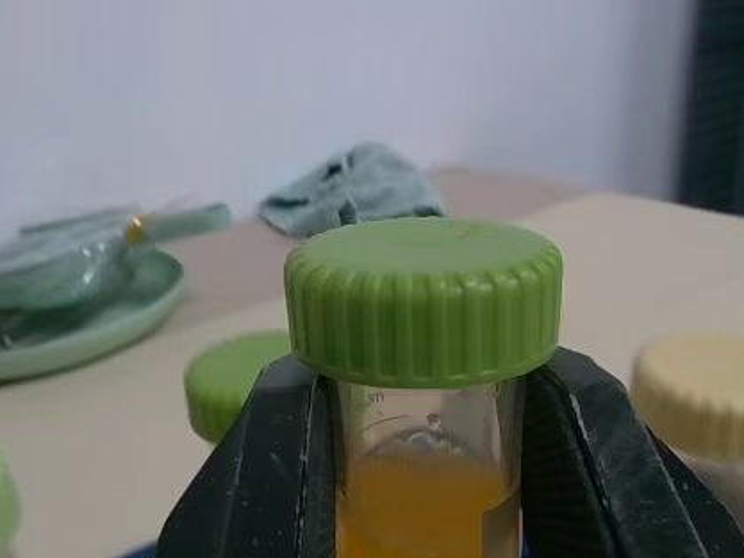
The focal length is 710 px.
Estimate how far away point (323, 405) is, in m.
0.09
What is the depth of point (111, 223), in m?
0.47
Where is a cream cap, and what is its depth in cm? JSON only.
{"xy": [725, 396], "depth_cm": 12.6}
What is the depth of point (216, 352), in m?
0.15
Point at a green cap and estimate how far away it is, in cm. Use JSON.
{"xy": [420, 300], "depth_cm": 7.2}
